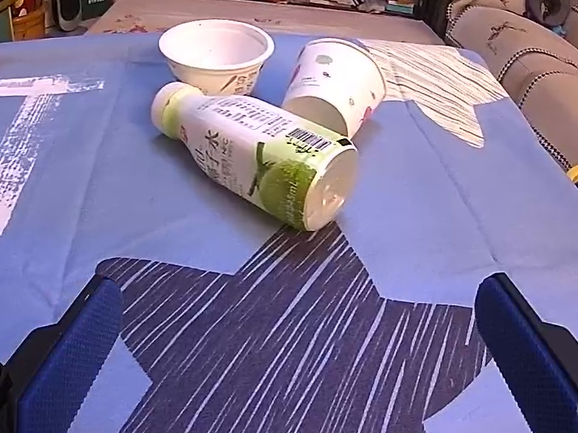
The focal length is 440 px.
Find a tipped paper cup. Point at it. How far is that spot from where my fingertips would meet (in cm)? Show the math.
Where the fingertips would meet: pixel (292, 275), depth ≈ 13.1 cm
Tipped paper cup: pixel (334, 85), depth ≈ 30.1 cm
Forward = object depth - fingertip depth = 30.1 - 13.1 = 17.0 cm
Right of the fingertips ≈ 2.8 cm
Down from the fingertips ≈ -8.8 cm
Distance = sqrt(forward^2 + right^2 + down^2) = sqrt(17.0^2 + 2.8^2 + (-8.8)^2) = 19.3 cm
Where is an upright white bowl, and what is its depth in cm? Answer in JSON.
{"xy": [216, 53], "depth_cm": 36.2}
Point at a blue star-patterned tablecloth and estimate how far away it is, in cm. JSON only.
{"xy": [14, 234], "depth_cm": 22.4}
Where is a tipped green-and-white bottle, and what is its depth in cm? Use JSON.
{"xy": [259, 156], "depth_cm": 24.3}
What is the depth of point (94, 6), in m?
2.319
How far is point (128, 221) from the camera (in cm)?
24.9
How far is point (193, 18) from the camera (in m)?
2.037
